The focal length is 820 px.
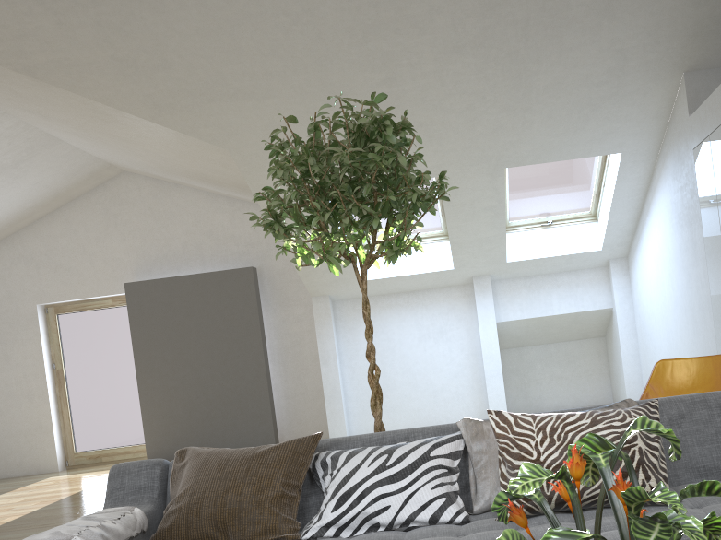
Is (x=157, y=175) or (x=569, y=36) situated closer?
(x=569, y=36)

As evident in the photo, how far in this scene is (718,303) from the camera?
5.93m

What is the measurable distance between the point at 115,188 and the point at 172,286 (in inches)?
61.0

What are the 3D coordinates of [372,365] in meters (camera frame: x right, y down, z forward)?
(0.05, 0.39, 3.35)

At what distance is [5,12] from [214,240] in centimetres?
531

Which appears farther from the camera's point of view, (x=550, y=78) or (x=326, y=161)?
(x=550, y=78)

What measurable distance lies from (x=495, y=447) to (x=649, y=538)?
160 cm

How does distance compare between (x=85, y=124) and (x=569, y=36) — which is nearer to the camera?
(x=569, y=36)

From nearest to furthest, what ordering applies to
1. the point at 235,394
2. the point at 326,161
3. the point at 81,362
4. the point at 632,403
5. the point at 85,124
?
the point at 632,403 → the point at 326,161 → the point at 85,124 → the point at 235,394 → the point at 81,362

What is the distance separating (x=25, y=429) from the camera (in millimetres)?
10898

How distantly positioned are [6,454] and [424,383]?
556cm

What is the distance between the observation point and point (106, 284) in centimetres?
1091

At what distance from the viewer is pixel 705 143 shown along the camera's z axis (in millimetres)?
5898

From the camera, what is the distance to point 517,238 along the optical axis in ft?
29.5

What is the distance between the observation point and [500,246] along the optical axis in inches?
341

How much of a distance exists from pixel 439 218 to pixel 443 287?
3.15 ft

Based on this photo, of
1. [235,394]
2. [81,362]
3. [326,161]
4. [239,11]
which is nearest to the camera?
[326,161]

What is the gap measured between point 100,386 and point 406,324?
4273 mm

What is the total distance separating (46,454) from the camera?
426 inches

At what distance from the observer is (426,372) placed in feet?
30.8

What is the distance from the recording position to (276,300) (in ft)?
34.7

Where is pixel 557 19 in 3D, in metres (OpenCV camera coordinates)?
(1.37, -1.73, 5.78)

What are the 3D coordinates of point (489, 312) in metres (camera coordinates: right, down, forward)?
(1.45, 0.48, 9.19)
